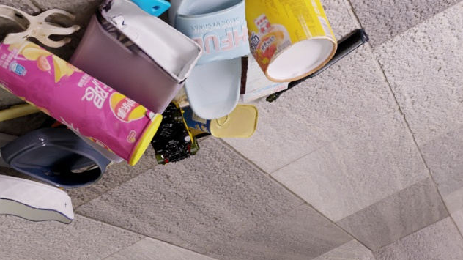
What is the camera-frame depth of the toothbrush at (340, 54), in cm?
117.0
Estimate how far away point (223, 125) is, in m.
1.089
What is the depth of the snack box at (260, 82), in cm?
110.2
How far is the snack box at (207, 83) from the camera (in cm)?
102.7
